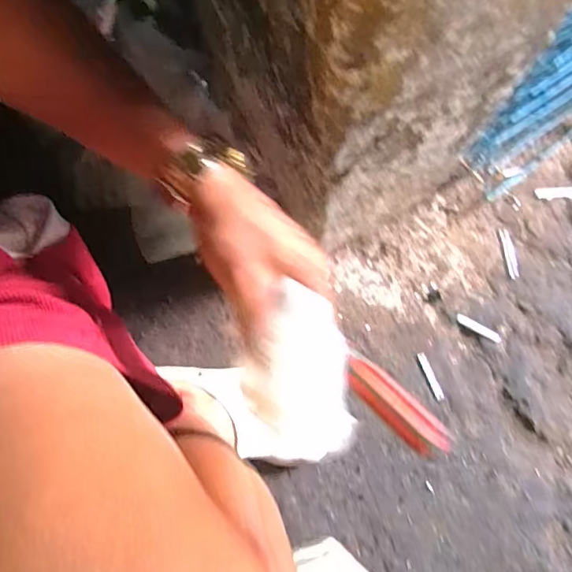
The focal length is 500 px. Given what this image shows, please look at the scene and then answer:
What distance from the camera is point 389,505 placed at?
0.639 meters

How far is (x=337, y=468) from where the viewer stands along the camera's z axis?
0.649 m

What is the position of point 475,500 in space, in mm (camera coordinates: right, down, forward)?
(241, 274, 637)

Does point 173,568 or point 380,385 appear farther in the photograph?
point 380,385

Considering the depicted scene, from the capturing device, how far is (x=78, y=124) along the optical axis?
319 mm

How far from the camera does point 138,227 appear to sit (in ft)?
2.280

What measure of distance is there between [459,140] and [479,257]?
0.215 m

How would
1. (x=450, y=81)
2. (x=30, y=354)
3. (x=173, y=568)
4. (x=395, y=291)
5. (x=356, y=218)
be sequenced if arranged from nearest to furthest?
(x=173, y=568)
(x=30, y=354)
(x=450, y=81)
(x=356, y=218)
(x=395, y=291)

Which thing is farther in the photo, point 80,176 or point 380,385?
point 80,176

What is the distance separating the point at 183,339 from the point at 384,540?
14.38 inches

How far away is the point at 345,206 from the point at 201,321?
0.889 ft

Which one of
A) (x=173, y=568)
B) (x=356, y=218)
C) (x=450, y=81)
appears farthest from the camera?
(x=356, y=218)

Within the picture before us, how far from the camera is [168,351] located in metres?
0.669

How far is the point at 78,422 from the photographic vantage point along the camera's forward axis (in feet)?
0.786

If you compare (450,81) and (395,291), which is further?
(395,291)

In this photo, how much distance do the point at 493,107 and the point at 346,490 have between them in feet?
1.578

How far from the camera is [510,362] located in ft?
2.185

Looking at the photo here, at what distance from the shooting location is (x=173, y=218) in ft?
2.247

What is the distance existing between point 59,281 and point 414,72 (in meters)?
0.308

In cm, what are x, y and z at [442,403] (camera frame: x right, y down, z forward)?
(20.6, 15.5, 65.8)

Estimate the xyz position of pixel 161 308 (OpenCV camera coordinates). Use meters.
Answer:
(-0.170, 0.031, 0.686)

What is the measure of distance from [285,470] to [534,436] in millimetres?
330

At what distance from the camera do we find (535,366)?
2.191 ft
